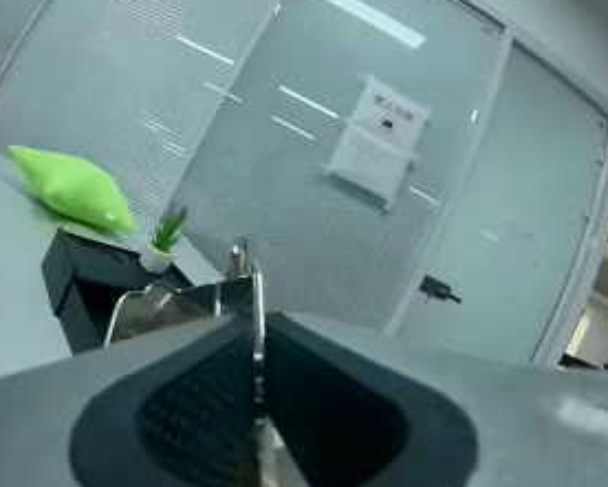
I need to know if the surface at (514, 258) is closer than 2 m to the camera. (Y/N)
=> Y.
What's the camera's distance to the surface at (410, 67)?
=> 1.32 m.
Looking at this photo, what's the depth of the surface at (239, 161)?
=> 1.28 m.
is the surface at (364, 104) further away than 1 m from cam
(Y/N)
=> Y.
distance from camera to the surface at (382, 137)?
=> 1.33 m.
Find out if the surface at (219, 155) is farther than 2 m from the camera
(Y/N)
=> N.
